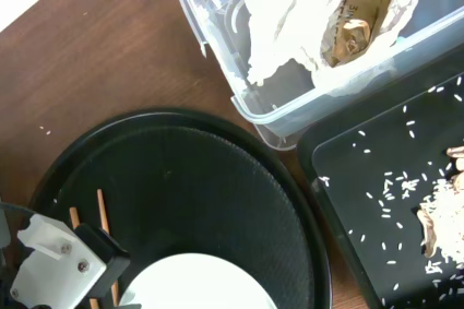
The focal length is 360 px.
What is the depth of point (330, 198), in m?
0.33
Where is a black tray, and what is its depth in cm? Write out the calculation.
Pixel: (203, 195)
Endpoints: (72, 145), (330, 298)
Span in pixels = √((330 - 72)² + (298 - 145)²) = 300 px
True span ≈ 32.3 cm
Distance = focal length · true span / span in pixels = 360 · 32.3 / 300 = 38.8 cm
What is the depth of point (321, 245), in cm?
31.6
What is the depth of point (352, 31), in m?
0.29
